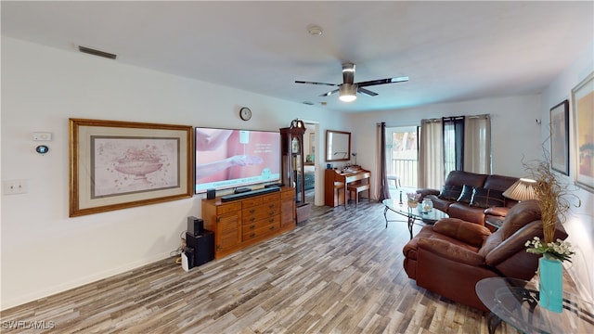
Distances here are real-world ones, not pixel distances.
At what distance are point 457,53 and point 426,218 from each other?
208 centimetres

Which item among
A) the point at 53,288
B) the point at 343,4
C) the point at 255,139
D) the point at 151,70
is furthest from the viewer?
the point at 255,139

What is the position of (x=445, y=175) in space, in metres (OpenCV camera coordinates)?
(3.25, 0.19, 5.00)

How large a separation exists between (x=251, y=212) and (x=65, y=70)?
2.59m

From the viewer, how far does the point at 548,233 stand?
5.10 ft

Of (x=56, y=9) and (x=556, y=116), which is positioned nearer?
(x=56, y=9)

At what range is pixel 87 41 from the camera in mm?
2096

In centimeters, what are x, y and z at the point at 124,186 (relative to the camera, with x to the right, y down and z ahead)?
(-201, 22, 268)

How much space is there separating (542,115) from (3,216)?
729 cm

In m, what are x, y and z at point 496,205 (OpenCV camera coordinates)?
(3.30, 0.64, 3.81)

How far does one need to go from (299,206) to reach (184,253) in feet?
7.08

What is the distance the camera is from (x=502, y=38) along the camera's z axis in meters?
2.04

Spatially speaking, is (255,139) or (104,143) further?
(255,139)

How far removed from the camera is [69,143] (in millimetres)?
2338

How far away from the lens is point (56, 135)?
7.52ft

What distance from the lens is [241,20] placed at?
177 cm

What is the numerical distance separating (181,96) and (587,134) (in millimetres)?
4342

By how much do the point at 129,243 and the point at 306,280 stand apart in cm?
215

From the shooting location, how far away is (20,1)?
5.10 ft

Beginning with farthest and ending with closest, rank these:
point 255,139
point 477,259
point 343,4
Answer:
point 255,139 → point 477,259 → point 343,4

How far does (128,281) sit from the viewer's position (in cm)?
250

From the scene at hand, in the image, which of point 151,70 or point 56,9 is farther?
point 151,70

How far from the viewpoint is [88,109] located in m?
2.45
